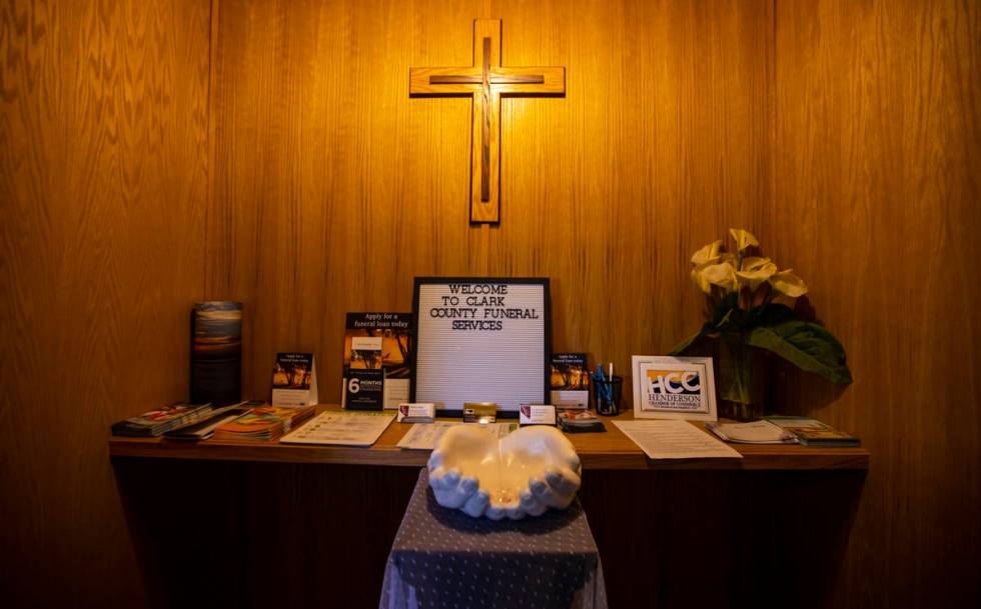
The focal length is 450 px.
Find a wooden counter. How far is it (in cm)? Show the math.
Position in the image: (415, 458)
Endpoints: (109, 446), (866, 458)
Size in pixels = √((866 − 109)² + (458 − 446)²) = 757 px
Real size ≈ 170.1 cm
Distance = focal length × real size / size in pixels = 450 × 170.1 / 757 = 101.1 cm
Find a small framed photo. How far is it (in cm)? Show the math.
Position in the image: (674, 388)
Endpoints: (634, 380), (715, 396)
Size in pixels = √((715 − 634)² + (396 − 380)²) = 83 px
Real size ≈ 22.4 cm
Distance = focal length × real size / size in pixels = 450 × 22.4 / 83 = 121.4 cm
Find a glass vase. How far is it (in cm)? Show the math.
Position in the image: (741, 379)
Endpoints: (736, 333), (745, 420)
Size in pixels = √((745 − 736)² + (420 − 333)²) = 87 px
Real size ≈ 23.0 cm
Distance = focal length × real size / size in pixels = 450 × 23.0 / 87 = 119.0 cm
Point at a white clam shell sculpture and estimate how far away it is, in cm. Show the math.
Position in the image: (505, 471)
Endpoints: (430, 471), (581, 473)
Size in pixels = √((581 − 430)² + (473 − 471)²) = 151 px
Real size ≈ 27.4 cm
Distance = focal length × real size / size in pixels = 450 × 27.4 / 151 = 81.7 cm
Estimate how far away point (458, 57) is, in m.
1.321
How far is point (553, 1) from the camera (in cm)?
130.9
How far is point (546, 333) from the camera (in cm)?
125.3
